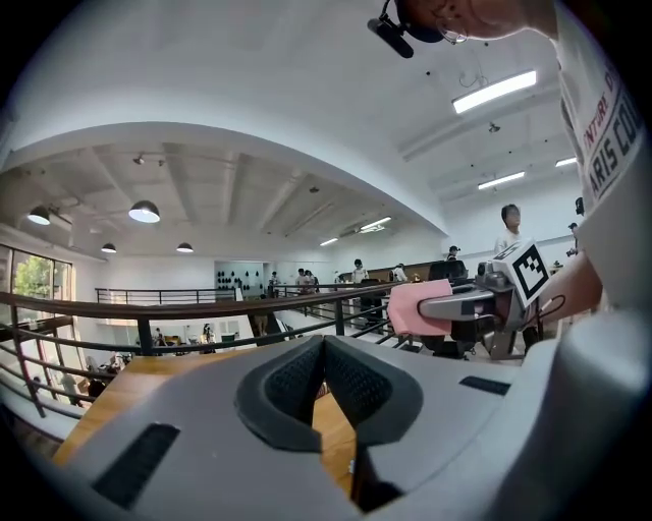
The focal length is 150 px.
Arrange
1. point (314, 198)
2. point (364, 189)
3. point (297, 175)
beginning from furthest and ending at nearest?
point (314, 198)
point (297, 175)
point (364, 189)

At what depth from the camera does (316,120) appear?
1.282 metres

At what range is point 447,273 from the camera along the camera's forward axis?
1019 mm

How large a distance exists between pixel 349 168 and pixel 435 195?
385.5 cm

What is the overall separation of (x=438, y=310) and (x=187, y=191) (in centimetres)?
482.6

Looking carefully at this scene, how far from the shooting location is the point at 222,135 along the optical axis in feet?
2.466

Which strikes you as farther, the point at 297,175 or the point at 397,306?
the point at 297,175

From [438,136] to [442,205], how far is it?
2.622 metres

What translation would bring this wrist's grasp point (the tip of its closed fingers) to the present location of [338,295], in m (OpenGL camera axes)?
(0.107, -0.201, -1.014)

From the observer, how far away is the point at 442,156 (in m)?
2.361

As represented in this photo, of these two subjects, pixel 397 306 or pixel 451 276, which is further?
pixel 451 276

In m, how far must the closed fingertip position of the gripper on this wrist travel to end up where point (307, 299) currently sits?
0.885

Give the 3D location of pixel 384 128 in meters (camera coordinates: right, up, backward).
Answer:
(1.043, 2.268, -2.037)

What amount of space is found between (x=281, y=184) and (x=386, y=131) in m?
2.519

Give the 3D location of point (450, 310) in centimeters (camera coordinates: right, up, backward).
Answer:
(16.9, -6.6, -16.5)

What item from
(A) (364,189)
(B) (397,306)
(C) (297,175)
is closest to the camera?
(B) (397,306)

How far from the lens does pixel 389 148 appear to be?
7.525ft

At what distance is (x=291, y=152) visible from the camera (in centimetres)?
103.5

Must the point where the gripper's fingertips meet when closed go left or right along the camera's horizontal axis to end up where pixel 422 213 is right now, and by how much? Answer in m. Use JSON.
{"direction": "right", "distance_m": 1.858}

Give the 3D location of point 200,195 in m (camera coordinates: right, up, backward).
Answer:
(-3.198, 1.714, -3.203)

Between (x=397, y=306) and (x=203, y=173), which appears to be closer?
(x=397, y=306)

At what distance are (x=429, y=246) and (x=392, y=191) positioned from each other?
329.1 cm

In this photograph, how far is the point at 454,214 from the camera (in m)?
3.645

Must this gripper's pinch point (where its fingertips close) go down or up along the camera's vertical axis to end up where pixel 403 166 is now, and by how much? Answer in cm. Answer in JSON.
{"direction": "up", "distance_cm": 191.8}

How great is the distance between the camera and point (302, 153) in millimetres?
1062

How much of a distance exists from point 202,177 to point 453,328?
4.286m

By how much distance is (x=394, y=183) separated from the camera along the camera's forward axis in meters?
2.031
